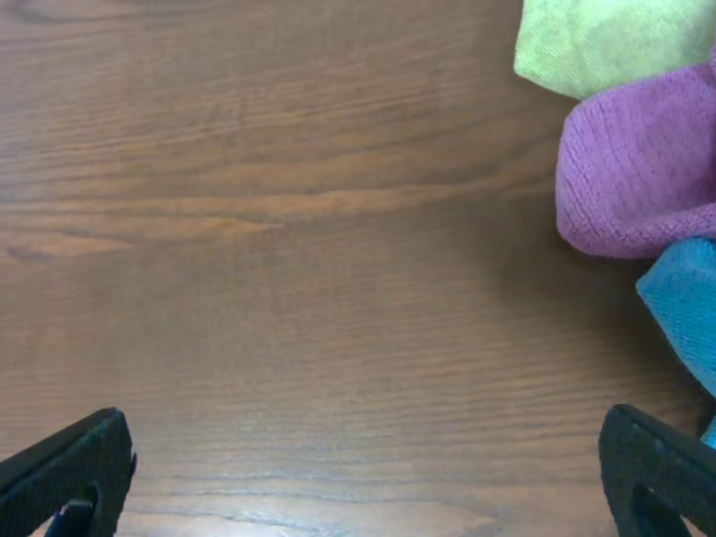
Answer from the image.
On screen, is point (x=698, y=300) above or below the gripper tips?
Point (x=698, y=300) appears above the gripper tips in the photo.
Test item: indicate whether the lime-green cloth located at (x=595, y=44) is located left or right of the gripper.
Right!
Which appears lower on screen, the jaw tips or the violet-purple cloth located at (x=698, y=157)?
The jaw tips are lower in the picture.
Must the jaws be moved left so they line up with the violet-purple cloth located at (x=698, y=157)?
no
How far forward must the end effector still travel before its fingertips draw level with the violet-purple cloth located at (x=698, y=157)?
Looks like 19.4 centimetres.
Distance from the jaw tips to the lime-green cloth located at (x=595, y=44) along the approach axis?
About 24.6 centimetres.
